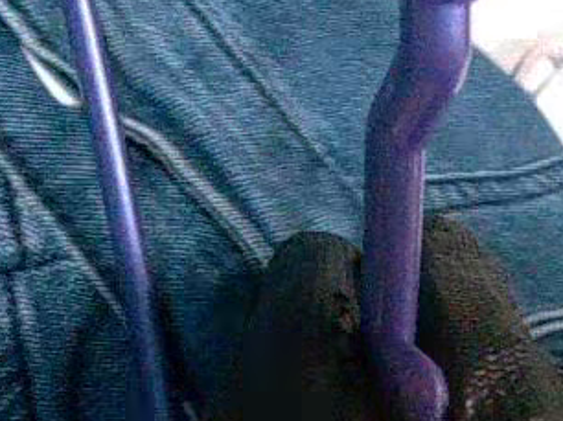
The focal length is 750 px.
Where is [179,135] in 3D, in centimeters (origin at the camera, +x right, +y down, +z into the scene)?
(-1.5, -1.1, 11.2)

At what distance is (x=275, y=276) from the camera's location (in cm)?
7.8

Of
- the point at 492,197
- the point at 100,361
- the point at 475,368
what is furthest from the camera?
the point at 492,197

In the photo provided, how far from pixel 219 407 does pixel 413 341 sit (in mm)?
18

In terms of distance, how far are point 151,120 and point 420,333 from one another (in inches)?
2.31

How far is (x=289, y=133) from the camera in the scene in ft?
0.400

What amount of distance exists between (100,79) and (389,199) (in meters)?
0.058

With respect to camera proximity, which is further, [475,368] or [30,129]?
[30,129]

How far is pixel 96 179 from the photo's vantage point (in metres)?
0.107

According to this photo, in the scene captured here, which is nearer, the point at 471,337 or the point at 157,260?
the point at 471,337

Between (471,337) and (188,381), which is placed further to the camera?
(188,381)

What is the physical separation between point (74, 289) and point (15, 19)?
0.041 m

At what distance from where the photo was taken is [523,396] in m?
0.061

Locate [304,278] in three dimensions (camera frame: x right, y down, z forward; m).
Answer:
(0.002, 0.007, 0.073)

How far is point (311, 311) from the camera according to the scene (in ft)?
0.225

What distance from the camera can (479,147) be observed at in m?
0.142

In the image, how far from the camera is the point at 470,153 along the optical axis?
0.140m

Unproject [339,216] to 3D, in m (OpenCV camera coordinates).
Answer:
(0.009, 0.001, 0.116)

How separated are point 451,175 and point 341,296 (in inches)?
2.73

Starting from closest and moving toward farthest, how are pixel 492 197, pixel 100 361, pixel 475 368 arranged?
pixel 475 368
pixel 100 361
pixel 492 197

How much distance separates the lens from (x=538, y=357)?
66mm

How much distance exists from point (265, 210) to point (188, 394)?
2.8 centimetres

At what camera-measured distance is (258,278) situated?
0.354ft
